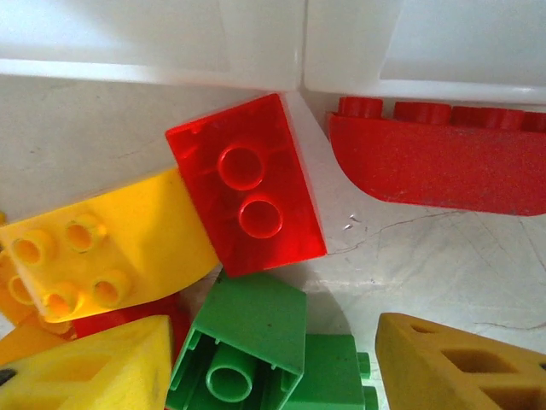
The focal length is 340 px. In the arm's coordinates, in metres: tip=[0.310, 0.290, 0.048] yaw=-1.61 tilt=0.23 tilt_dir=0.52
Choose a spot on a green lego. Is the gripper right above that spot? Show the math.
Green lego: pixel (241, 358)
Where the gripper would land: (274, 332)
Offset right in the image ≈ -0.009 m
Offset up in the image ≈ -0.006 m
Image right, in the arm's axes = (cos(yaw), sin(yaw)) = (cos(-1.61), sin(-1.61)) = (-0.039, -0.999)
Image up, in the arm's axes = (-sin(yaw), cos(yaw)) = (0.999, -0.039)
Move = offset right * image right + offset up * image up = -0.009 * (-0.039, -0.999) + (-0.006) * (0.999, -0.039) = (-0.006, 0.009) m
Target = tip + move = (0.310, 0.290) + (-0.006, 0.009) = (0.304, 0.299) m
Length of the move = sqrt((-0.006)^2 + 0.009^2) = 0.011 m
Lined up (within 0.02 m)? 0.011 < 0.02, so yes
